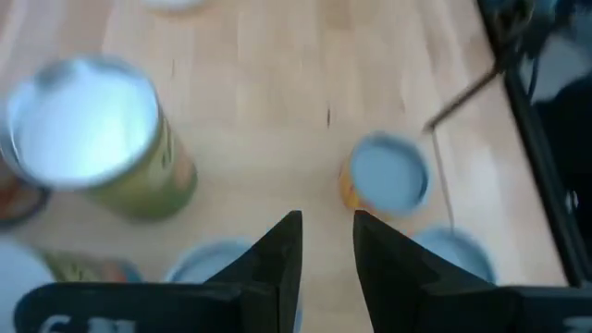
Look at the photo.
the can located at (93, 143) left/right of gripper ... Left.
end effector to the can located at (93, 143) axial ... 3.5 cm.
